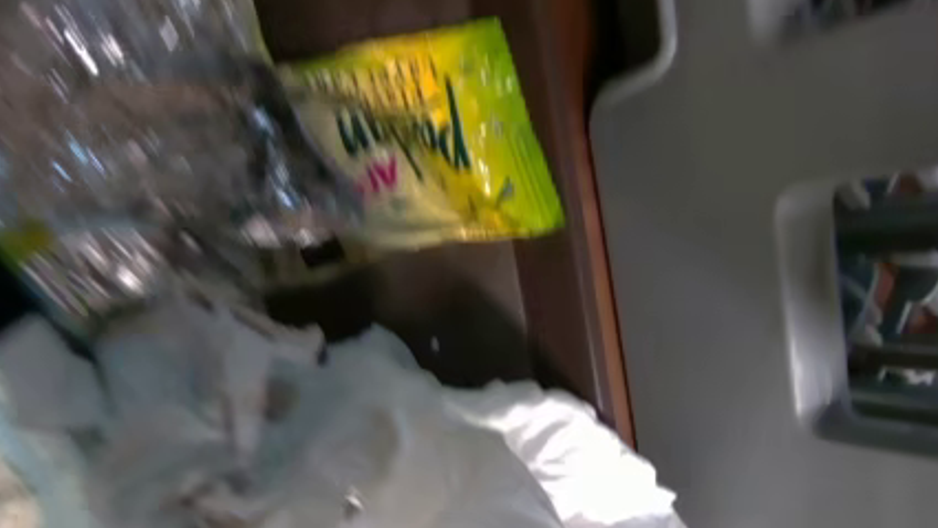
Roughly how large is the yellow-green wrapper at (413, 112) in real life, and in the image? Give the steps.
True size ≈ 5.2 cm
Edge pixels: (388, 37), (455, 238)
Size in pixels = √((455 - 388)² + (238 - 37)²) = 212 px
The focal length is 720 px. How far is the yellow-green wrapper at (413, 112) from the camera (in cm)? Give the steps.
Depth = focal length · true size / size in pixels = 720 · 5.2 / 212 = 17.7 cm
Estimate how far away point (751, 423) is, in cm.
19.6
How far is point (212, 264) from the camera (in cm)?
14.0
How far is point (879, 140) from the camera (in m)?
0.152
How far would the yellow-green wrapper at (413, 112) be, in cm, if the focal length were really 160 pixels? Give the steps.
Depth = focal length · true size / size in pixels = 160 · 5.2 / 212 = 3.9 cm
